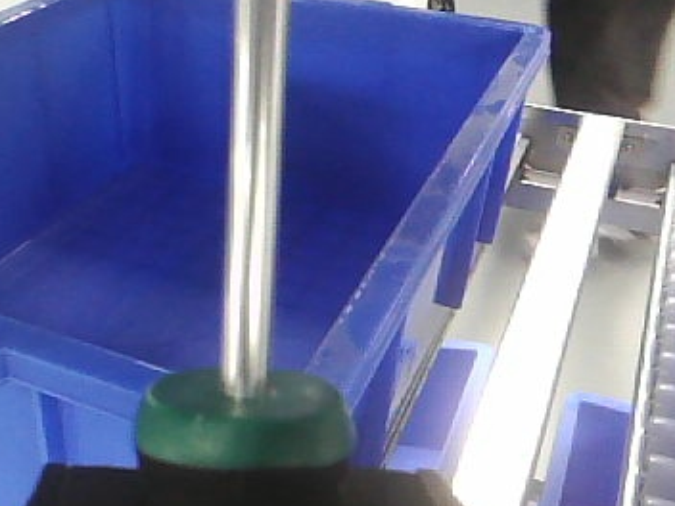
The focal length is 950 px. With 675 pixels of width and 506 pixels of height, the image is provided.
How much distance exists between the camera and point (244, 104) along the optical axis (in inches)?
4.48

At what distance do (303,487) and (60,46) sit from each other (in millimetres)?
648

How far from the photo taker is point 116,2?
75.5 centimetres

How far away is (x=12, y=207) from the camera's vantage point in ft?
2.210

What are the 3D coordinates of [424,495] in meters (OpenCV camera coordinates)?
(0.011, 0.030, 0.118)

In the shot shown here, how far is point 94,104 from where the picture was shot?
2.453 feet

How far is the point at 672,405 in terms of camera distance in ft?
2.043

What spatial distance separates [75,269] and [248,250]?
59.7 cm

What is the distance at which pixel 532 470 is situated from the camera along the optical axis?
1.742 feet

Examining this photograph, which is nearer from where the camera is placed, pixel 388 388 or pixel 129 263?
pixel 388 388

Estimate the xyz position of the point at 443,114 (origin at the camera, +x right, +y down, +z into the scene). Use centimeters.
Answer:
(7.9, -10.4, 72.8)

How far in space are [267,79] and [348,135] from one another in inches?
25.70

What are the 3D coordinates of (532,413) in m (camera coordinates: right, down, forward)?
(0.113, 0.094, 0.564)

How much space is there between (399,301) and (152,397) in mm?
273

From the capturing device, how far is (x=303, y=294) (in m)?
0.681

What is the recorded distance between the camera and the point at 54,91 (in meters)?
0.695

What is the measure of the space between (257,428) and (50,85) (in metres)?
0.633

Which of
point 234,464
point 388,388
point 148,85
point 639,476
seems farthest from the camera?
point 148,85

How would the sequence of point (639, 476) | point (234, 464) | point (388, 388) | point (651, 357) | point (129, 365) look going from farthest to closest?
point (651, 357) → point (639, 476) → point (388, 388) → point (129, 365) → point (234, 464)

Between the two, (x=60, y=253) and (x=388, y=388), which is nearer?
(x=388, y=388)

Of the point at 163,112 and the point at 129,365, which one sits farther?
the point at 163,112

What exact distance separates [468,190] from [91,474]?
0.388 m

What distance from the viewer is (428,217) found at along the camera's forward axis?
0.438 metres
